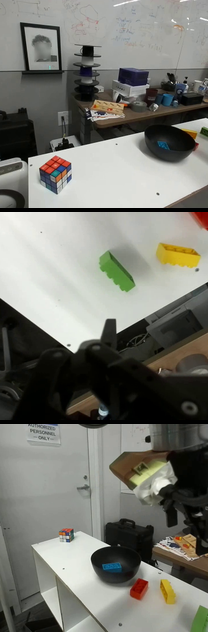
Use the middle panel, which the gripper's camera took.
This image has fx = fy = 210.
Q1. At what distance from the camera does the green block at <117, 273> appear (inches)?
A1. It's 12.8 inches away.

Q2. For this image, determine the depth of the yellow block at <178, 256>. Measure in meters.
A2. Estimated at 0.327 meters.

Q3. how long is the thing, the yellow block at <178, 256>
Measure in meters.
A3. Around 0.070 meters long.

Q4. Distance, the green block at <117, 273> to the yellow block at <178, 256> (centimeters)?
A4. They're about 9.7 centimeters apart.

